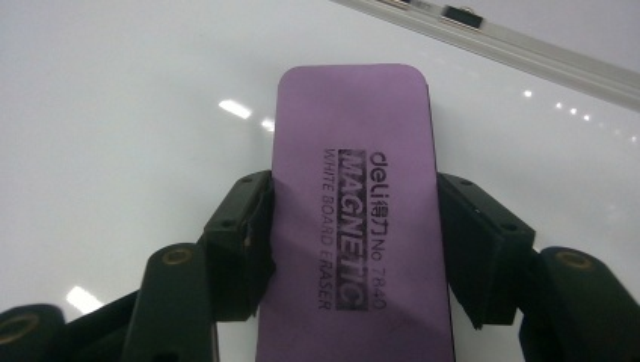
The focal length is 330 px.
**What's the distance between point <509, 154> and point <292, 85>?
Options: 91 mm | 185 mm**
91 mm

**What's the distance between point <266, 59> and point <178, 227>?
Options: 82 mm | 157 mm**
82 mm

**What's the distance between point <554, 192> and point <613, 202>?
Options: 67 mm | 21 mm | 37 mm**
21 mm

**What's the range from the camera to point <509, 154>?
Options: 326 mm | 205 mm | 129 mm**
129 mm

